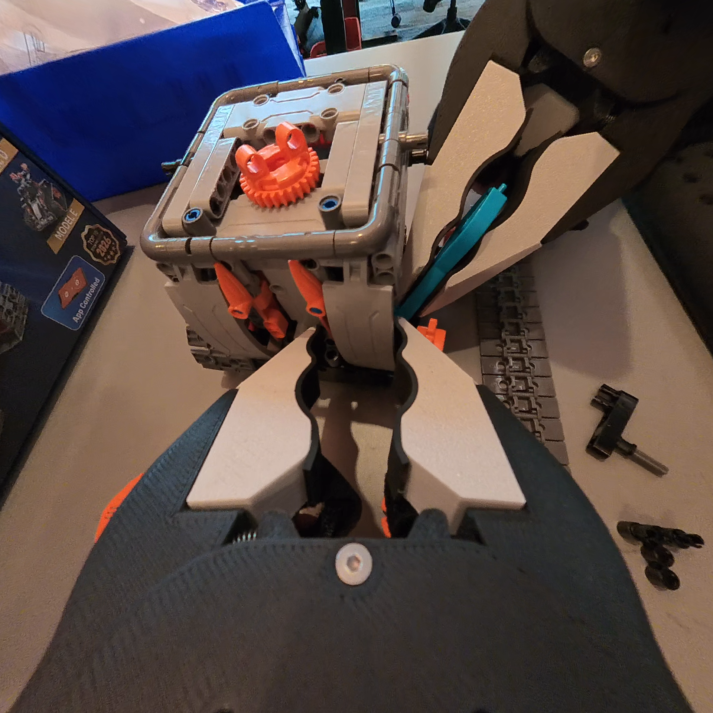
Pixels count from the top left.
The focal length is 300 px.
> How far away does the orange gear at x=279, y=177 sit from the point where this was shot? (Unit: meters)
Its depth is about 0.100 meters.
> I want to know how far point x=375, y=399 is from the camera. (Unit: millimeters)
It's roughly 183 millimeters from the lens.
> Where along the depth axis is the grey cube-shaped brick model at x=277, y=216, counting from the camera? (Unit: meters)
Approximately 0.101 meters.
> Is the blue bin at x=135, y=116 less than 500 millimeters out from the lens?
yes
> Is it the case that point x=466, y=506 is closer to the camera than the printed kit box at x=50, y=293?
yes
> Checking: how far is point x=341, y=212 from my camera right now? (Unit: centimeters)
Maybe 9.1 centimeters.
